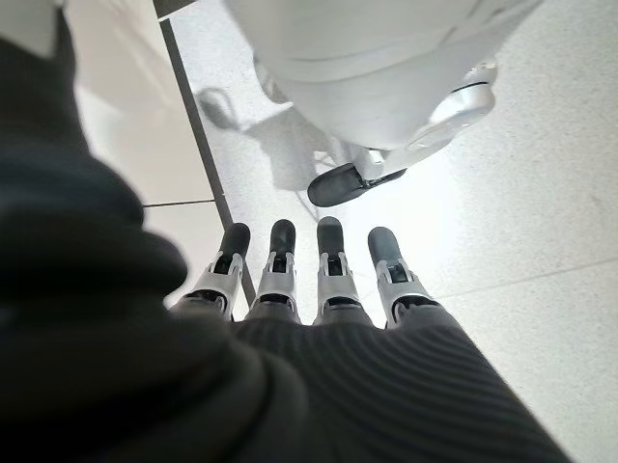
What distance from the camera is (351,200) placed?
500mm

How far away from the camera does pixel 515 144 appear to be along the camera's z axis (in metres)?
0.45

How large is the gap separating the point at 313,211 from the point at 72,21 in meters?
0.41

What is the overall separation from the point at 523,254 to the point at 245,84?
55.7 centimetres

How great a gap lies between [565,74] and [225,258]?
0.61 m

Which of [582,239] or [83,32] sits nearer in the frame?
[83,32]

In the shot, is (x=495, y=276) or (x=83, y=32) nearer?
(x=83, y=32)

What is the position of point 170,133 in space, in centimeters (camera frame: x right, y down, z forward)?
(-16.3, -14.5, 41.7)

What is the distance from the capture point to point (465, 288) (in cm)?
47.7

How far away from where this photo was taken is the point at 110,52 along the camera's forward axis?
0.34 m

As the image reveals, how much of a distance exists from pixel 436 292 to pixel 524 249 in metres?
0.15

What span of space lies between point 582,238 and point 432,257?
223 mm

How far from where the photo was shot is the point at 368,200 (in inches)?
19.55

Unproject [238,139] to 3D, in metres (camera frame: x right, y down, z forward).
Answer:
(-0.085, -0.178, 0.541)

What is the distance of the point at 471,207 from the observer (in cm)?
46.7

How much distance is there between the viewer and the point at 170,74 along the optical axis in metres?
0.46

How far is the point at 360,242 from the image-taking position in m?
0.50

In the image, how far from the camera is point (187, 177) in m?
0.43

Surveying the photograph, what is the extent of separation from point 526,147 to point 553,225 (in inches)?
5.13

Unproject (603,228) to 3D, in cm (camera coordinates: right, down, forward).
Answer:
(49.8, -0.8, 42.9)

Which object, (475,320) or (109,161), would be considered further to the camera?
(475,320)
